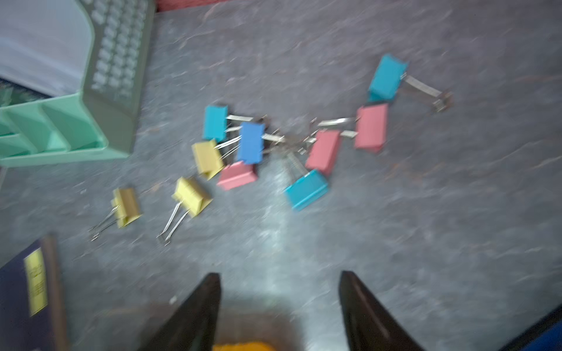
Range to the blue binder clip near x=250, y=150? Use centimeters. about 27.5 cm
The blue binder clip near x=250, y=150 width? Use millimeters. about 33 mm
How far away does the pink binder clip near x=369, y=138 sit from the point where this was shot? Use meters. about 0.250 m
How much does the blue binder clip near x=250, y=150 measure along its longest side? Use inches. about 2.2 in
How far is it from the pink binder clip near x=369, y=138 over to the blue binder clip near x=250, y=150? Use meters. about 0.157 m
